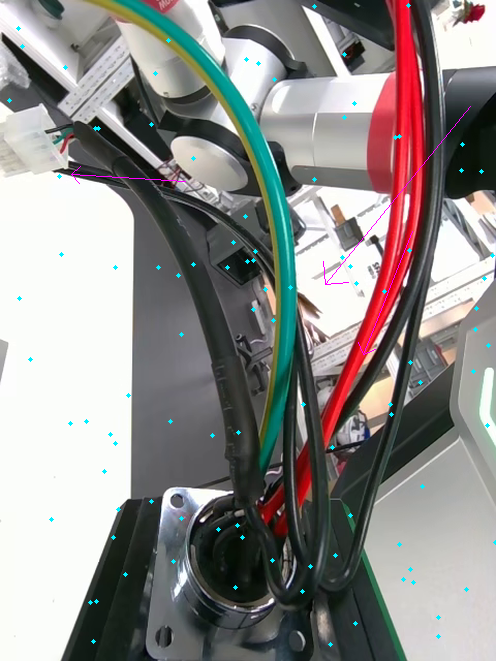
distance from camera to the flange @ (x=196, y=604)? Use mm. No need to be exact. 85 mm
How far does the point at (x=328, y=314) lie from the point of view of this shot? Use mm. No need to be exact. 3664 mm
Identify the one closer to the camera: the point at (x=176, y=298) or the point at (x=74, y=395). the point at (x=74, y=395)
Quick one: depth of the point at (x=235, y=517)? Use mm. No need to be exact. 94 mm
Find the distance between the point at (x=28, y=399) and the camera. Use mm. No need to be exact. 500 mm
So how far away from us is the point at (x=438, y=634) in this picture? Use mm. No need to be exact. 182 mm
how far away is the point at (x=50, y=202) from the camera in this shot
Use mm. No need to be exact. 698 mm
